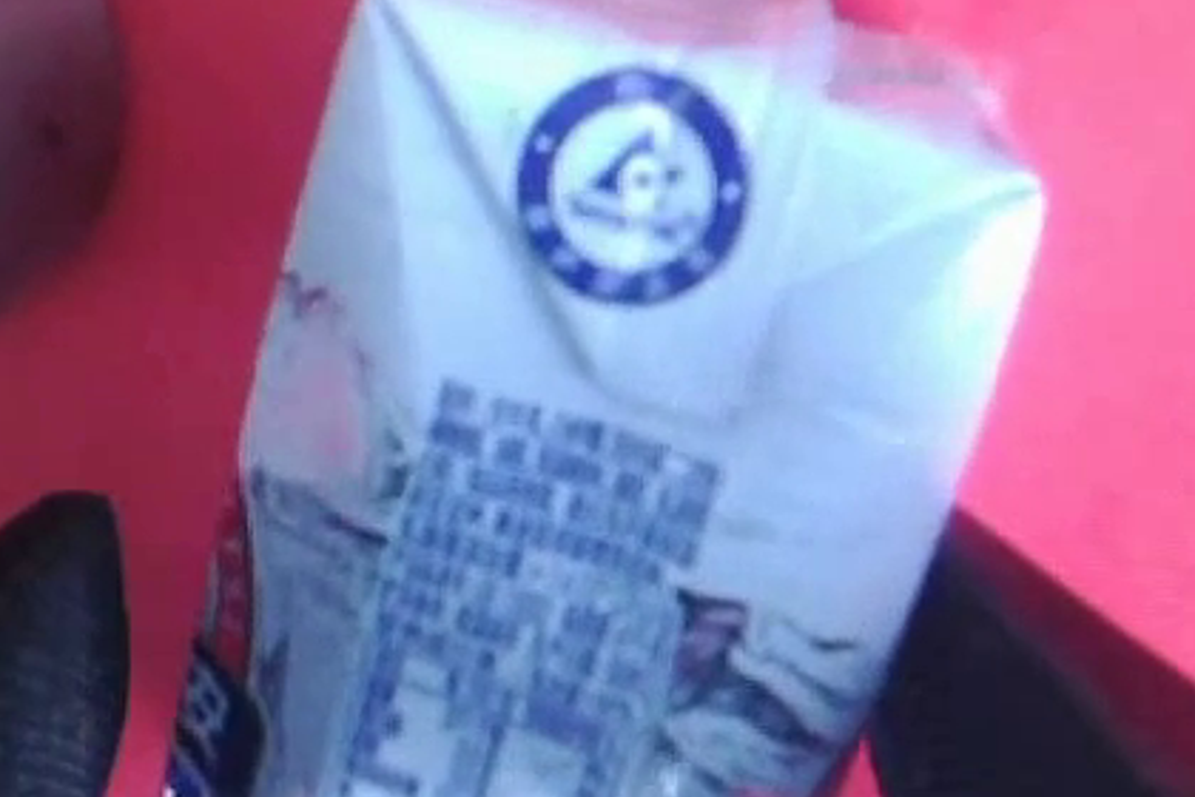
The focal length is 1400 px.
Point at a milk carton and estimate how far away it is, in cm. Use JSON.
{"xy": [661, 254], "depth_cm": 8.6}
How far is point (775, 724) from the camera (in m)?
0.094
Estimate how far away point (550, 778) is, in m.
0.094
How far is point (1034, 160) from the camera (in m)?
0.126
